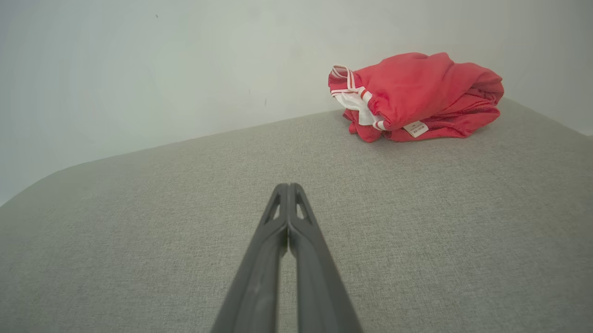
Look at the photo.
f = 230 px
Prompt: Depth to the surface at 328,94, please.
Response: The depth is 55.3 centimeters.

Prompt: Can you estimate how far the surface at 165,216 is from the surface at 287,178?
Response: ~14.1 centimeters

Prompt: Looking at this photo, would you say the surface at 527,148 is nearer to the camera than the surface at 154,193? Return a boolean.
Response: True

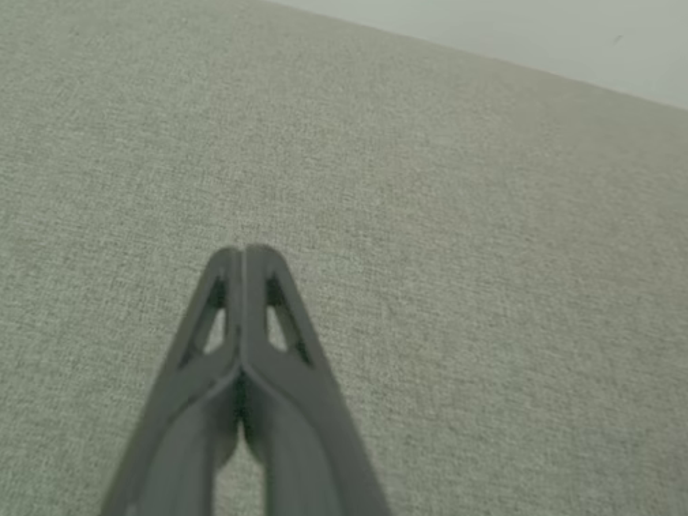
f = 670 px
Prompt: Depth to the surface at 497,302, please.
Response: The depth is 23.8 centimeters.

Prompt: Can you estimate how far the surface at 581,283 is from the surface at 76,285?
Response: ~18.0 centimeters

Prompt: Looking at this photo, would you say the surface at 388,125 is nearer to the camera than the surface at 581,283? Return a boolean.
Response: False

